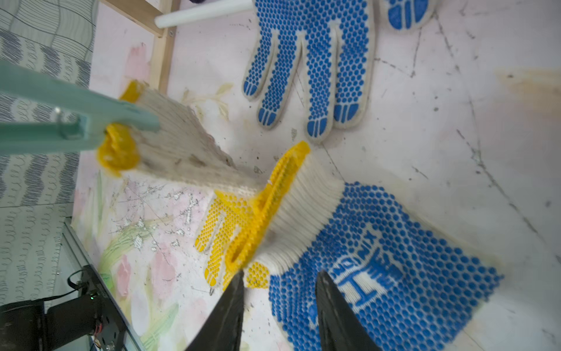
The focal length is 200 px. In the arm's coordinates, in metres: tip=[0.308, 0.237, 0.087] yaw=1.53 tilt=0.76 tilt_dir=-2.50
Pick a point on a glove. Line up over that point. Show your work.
Glove: pixel (326, 29)
Where the gripper would land: (304, 264)
Error right in the image ≈ 0.011 m
Error up in the image ≈ 0.157 m
Image right, in the arm's axes = (cos(yaw), sin(yaw)) = (cos(1.53), sin(1.53)) = (0.041, 0.999)
Image up, in the arm's axes = (-sin(yaw), cos(yaw)) = (-0.999, 0.041)
Move = error right · image right + error up · image up = 0.011 · (0.041, 0.999) + 0.157 · (-0.999, 0.041) = (-0.156, 0.017) m
Target = tip + move = (0.308, 0.237) + (-0.156, 0.017) = (0.152, 0.254) m
Distance to move = √((-0.156)² + 0.017²) = 0.157 m
Lined up before the move (within 0.02 m)? 0.157 ≥ 0.02, so no
